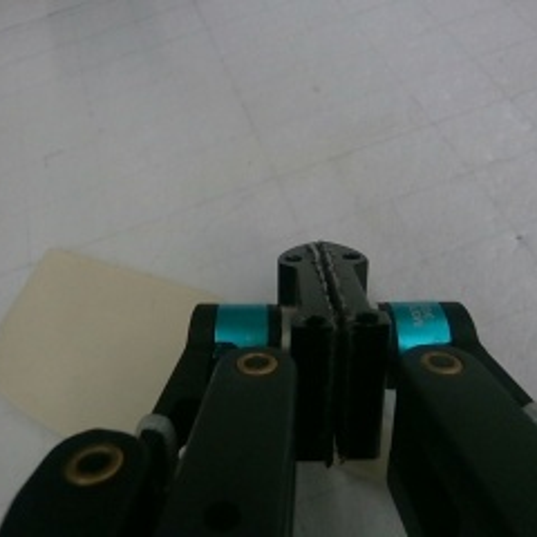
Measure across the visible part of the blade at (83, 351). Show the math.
Physical span ≈ 4.2 cm
Edge pixels: (42, 422), (133, 268)
Span in pixels = √((133 − 42)² + (422 − 268)²) = 179 px
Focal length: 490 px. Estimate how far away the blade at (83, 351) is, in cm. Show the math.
Distance from the camera = focal length × physical span / span in pixels = 490 × 4.2 / 179 = 11.5 cm
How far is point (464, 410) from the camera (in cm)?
5.5
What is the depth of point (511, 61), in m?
0.15
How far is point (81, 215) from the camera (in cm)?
13.8
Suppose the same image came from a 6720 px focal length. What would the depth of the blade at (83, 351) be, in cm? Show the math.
Distance from the camera = focal length × physical span / span in pixels = 6720 × 4.2 / 179 = 157.7 cm
